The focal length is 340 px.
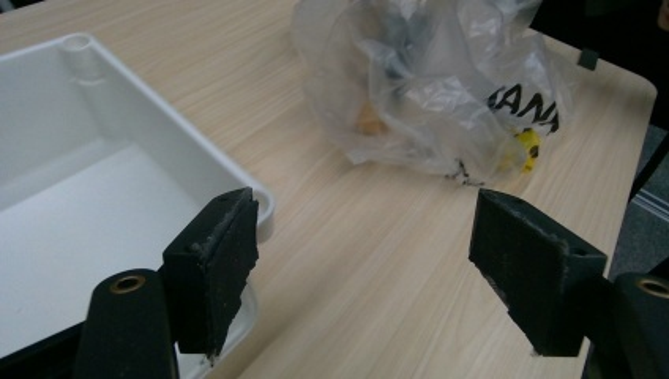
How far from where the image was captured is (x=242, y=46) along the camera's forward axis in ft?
1.217

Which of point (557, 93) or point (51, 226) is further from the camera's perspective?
point (557, 93)

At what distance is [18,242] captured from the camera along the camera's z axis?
223mm

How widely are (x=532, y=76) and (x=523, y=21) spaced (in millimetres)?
128

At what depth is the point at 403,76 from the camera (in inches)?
9.12

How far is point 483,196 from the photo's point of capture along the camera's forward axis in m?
0.094

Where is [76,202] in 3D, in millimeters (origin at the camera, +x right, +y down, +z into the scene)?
(-185, 9, 244)

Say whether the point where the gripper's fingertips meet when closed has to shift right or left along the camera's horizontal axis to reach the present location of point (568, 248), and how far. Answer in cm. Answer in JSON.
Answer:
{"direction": "right", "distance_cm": 3.7}

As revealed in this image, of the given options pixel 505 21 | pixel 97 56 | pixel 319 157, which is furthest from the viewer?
pixel 505 21

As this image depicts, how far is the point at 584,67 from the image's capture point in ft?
1.381

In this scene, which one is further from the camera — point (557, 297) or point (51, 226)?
point (51, 226)

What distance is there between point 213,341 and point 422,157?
219mm

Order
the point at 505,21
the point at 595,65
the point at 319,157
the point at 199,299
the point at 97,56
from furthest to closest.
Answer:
the point at 595,65 > the point at 505,21 > the point at 319,157 > the point at 97,56 > the point at 199,299

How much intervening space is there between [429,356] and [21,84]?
31.0 centimetres

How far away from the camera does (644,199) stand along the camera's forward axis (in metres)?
1.171

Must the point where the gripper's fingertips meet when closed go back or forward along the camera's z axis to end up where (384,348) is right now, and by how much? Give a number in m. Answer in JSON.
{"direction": "forward", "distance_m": 0.097}

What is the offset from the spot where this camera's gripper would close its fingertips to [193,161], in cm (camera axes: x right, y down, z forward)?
(-9.8, -2.5, 9.9)

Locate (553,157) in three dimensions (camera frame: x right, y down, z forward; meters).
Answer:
(0.208, -0.031, 0.324)

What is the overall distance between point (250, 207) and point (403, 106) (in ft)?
0.572

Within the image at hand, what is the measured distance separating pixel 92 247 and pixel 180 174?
7.3 centimetres

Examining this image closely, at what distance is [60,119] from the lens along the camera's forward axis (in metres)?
0.244

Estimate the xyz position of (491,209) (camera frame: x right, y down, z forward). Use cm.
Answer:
(4.2, 0.5, 9.1)

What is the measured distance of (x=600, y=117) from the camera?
0.367 metres

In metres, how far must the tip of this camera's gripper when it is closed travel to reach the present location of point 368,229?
0.146

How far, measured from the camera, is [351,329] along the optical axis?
8.47 inches

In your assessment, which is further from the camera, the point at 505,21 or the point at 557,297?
the point at 505,21
